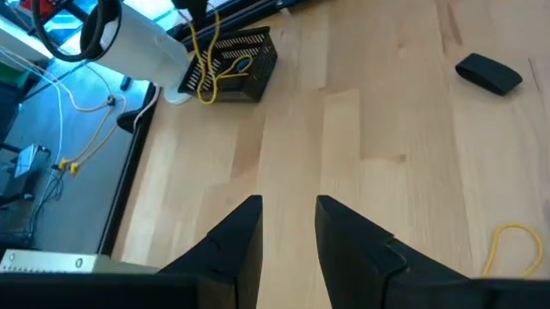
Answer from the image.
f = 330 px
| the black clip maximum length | 5.2 centimetres |
